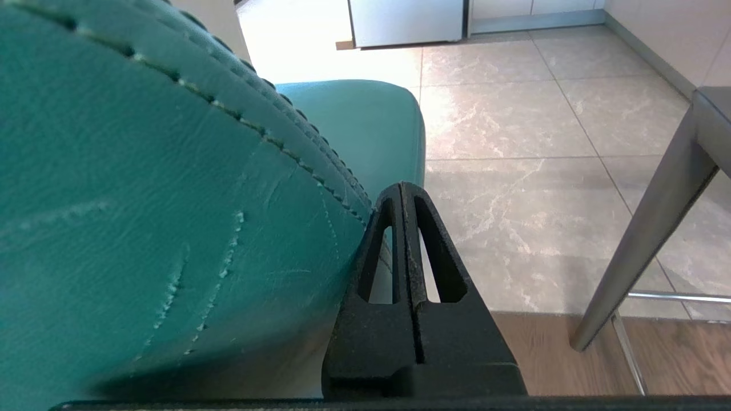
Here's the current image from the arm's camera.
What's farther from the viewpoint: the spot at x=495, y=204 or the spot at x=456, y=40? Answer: the spot at x=456, y=40
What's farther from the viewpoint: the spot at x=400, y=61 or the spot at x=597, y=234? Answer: the spot at x=400, y=61
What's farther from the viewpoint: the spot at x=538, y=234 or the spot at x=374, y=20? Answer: the spot at x=374, y=20
